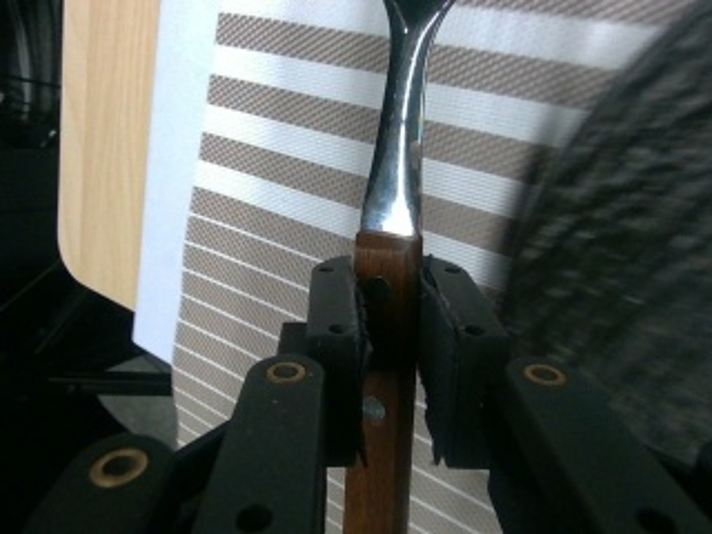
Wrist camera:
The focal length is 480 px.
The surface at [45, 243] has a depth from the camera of 100.7 cm.
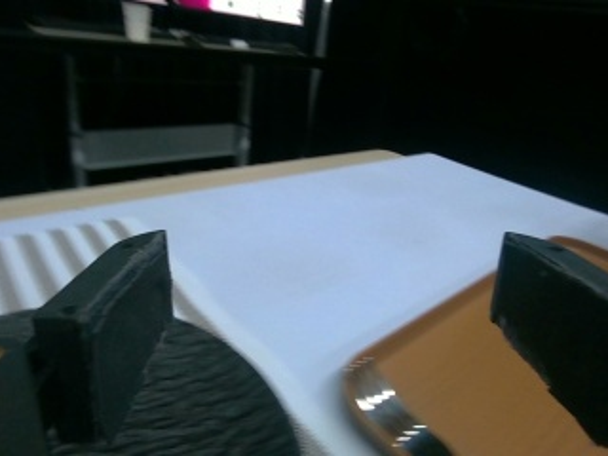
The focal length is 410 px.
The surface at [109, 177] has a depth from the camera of 174.0 cm.
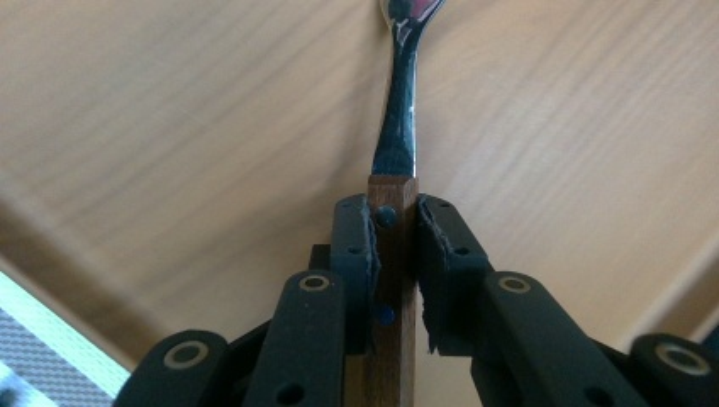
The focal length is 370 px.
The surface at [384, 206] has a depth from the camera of 9.2 cm.
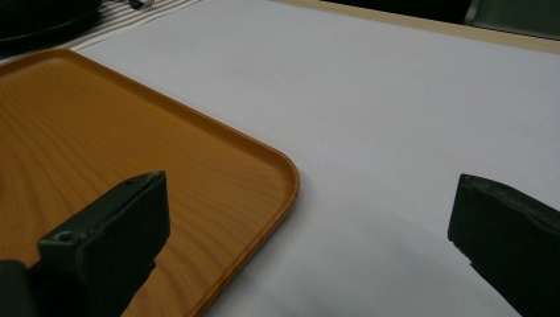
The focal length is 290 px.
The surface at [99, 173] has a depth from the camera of 21.4 cm.
